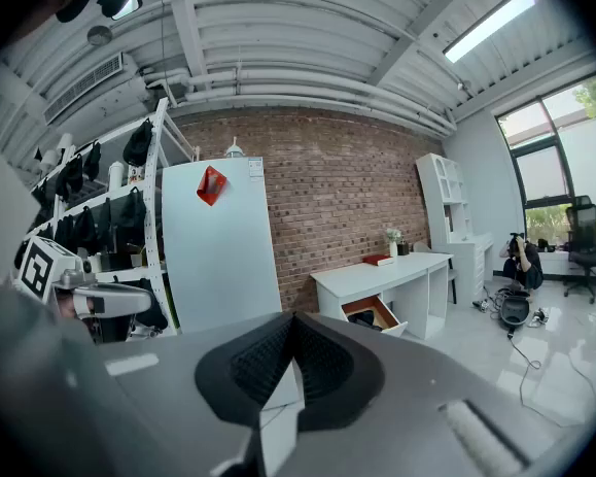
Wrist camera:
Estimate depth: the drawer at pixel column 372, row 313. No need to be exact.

approximately 0.8 meters

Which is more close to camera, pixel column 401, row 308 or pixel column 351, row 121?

pixel column 401, row 308

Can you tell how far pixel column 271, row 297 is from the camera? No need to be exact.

approximately 0.7 meters

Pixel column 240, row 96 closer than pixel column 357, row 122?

yes

